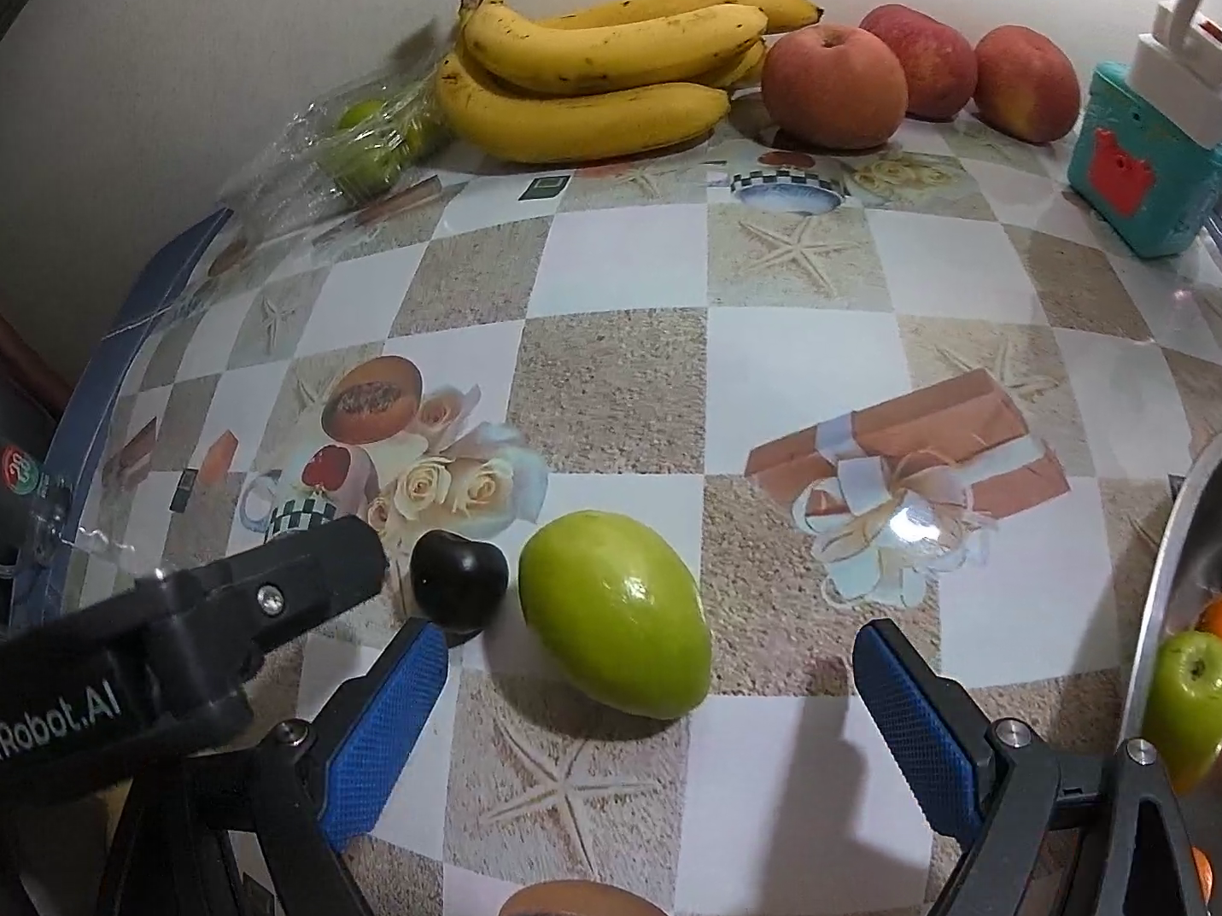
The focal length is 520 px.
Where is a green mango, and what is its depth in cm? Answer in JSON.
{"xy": [614, 614], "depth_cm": 10.6}
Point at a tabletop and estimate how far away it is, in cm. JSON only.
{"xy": [786, 335], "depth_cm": 16.6}
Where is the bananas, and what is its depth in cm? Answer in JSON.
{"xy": [597, 70], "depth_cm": 19.4}
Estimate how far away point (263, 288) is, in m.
0.251
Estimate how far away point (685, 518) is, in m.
0.148
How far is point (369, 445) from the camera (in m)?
0.180
